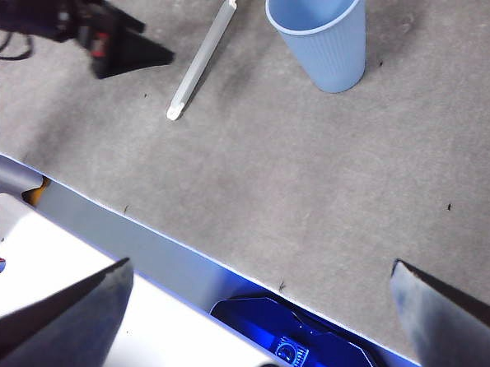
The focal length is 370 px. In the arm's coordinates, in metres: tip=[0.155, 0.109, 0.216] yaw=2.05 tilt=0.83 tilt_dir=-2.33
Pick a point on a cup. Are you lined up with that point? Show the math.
Cup: pixel (322, 30)
Where the gripper would land if lowered straight down: (344, 318)
Gap right in the picture ≈ 0.015 m (measured in the arm's xy plane; from this camera angle, the point appears left of the landing spot)
Gap up in the picture ≈ 0.205 m
Picture right, in the arm's axes = (cos(yaw), sin(yaw)) = (cos(2.05), sin(2.05)) = (-0.461, 0.887)
Picture up, in the arm's axes = (-sin(yaw), cos(yaw)) = (-0.887, -0.461)
Move = gap right × picture right + gap up × picture up = 0.015 × (-0.461, 0.887) + 0.205 × (-0.887, -0.461) = (-0.189, -0.081) m
New position = tip + move = (0.155, 0.109) + (-0.189, -0.081) = (-0.034, 0.028) m
Distance to move = √((-0.189)² + (-0.081)²) = 0.206 m
Lined up (within 0.02 m)? 0.206 ≥ 0.02, so no
